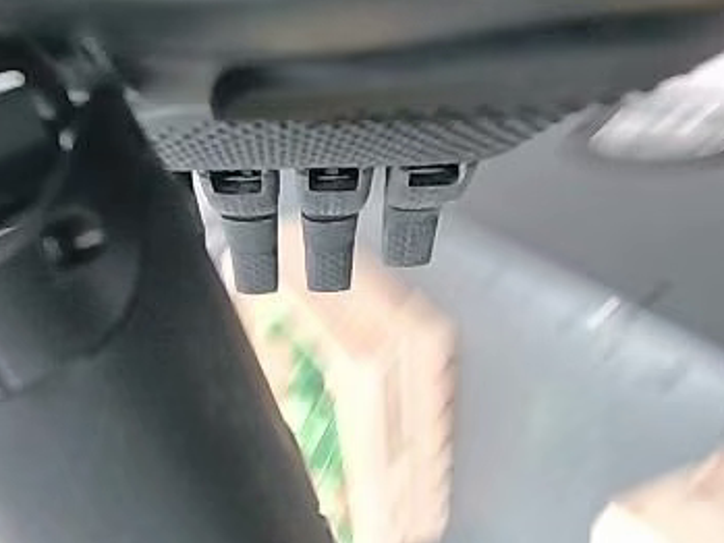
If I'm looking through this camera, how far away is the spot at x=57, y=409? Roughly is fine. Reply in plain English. Maybe 2 inches.
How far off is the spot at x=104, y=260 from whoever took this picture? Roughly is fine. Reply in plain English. I'd say 2 inches.
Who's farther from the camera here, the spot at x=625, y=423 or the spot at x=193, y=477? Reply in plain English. It's the spot at x=625, y=423.
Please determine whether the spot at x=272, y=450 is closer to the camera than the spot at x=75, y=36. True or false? False.
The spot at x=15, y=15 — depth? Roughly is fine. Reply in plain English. 2 inches or so.
